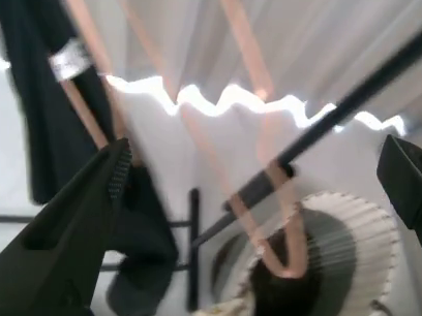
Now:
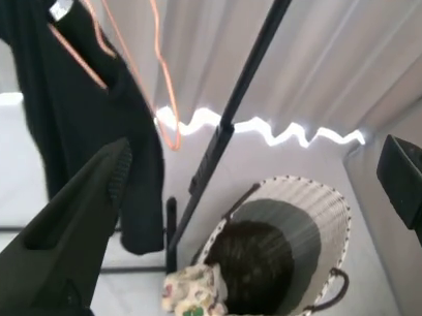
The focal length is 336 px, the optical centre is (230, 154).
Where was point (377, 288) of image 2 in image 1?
[402, 291]
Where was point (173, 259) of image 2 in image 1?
[195, 262]
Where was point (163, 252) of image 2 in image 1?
[181, 248]
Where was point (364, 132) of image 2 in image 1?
[405, 121]
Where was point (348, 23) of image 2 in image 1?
[418, 3]
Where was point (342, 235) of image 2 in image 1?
[386, 263]
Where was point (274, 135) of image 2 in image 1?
[308, 116]
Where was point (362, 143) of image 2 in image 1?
[401, 132]
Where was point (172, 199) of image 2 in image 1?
[195, 190]
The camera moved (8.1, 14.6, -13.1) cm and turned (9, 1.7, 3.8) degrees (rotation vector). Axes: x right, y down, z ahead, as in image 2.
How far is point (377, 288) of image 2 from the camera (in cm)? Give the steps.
In image 1: (402, 291)
Lens distortion: small
Without the rotation = (402, 291) rotated by (-9, -1.7, -3.8) degrees = (413, 342)
Parallax in y = 342 − 288 = 54 px
Pixels from centre = 342 − 154 = 188 px
Depth = (focal length × move down − pixels from centre × move ahead) ÷ parallax = (336 × 14.6 − 188 × (-13.1)) ÷ 54 = (4905.6 − (-2462.8)) ÷ 54 = 7368.4 ÷ 54 = 136.5 cm
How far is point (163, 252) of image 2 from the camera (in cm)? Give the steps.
In image 1: (181, 248)
Lens distortion: small
Without the rotation = (181, 248) rotated by (-9, -1.7, -3.8) degrees = (176, 312)
Parallax in y = 312 − 252 = 60 px
Pixels from centre = 312 − 154 = 158 px
Depth = (focal length × move down − pixels from centre × move ahead) ÷ parallax = (336 × 14.6 − 158 × (-13.1)) ÷ 60 = (4905.6 − (-2069.8)) ÷ 60 = 6975.4 ÷ 60 = 116.3 cm
